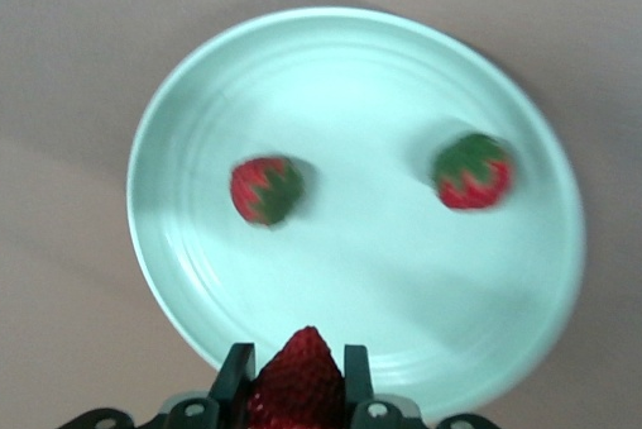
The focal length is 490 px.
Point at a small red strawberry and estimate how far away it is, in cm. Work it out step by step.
Location: (264, 184)
Edges: (230, 190), (302, 190)
Size in the image = 302 - 230 = 72 px
Actual size ≈ 3.1 cm
Distance = focal length · actual size / size in the image = 490 · 3.1 / 72 = 21.1 cm
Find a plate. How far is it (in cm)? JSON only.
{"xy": [458, 300], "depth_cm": 23.3}
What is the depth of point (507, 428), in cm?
26.5
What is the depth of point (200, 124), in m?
0.22
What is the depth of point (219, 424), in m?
0.12
